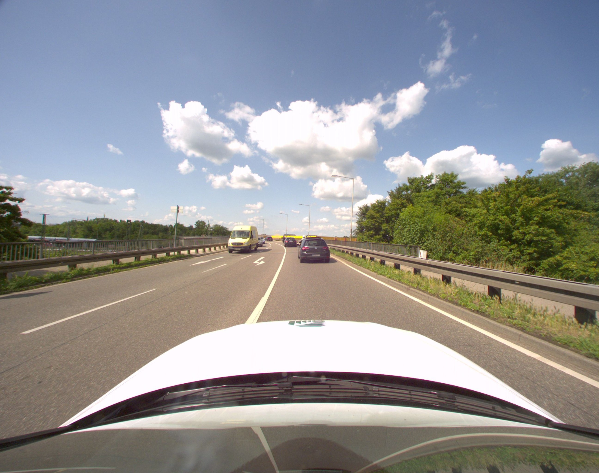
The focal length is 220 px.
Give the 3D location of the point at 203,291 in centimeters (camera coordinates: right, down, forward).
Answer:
(-276, 154, 622)

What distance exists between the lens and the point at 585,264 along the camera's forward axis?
9545 millimetres

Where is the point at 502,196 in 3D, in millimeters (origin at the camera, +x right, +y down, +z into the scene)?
(10795, -2073, 12179)

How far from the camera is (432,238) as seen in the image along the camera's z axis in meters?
11.4

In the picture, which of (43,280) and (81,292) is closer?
(81,292)

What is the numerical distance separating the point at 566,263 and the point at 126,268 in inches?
766

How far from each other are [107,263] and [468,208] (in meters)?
23.3

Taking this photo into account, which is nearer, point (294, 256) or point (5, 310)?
point (5, 310)

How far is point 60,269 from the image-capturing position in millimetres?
7725

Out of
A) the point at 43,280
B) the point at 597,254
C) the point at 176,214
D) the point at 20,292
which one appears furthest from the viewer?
the point at 176,214

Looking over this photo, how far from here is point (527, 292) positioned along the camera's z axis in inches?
143

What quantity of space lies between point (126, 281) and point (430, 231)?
1415 cm

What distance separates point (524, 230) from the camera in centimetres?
1094

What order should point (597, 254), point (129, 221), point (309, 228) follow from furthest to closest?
point (309, 228) > point (129, 221) > point (597, 254)

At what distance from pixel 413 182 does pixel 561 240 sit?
16771 mm

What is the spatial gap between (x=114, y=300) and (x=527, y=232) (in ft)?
53.5

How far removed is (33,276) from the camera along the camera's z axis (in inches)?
279

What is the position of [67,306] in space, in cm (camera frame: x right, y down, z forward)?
(-527, 156, 500)

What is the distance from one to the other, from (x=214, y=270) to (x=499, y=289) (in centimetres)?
966

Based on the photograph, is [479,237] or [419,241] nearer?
[419,241]

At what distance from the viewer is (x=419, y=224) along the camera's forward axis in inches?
479

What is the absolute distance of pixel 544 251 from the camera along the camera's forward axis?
10.7m

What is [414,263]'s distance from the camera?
266 inches
